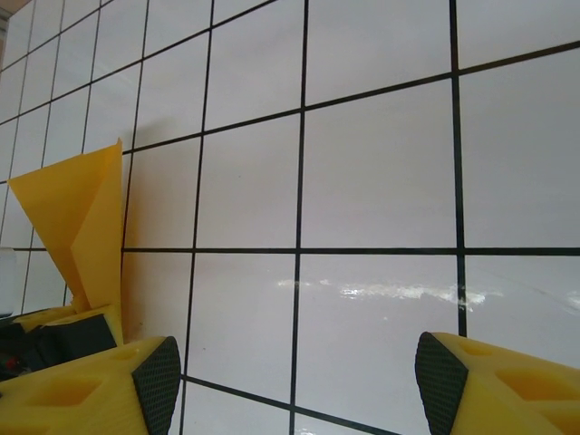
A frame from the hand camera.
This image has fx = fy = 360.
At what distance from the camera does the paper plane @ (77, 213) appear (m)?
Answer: About 0.303 m.
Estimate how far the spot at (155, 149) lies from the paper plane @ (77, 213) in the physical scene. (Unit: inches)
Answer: Approximately 3.5 in.
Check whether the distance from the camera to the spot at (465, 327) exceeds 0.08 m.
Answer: yes
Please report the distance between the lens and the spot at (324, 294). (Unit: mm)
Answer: Roughly 226 mm.
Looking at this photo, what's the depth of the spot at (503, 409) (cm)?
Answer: Somewhere near 5.7 cm.
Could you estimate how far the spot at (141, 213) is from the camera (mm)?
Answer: 338 mm from the camera.
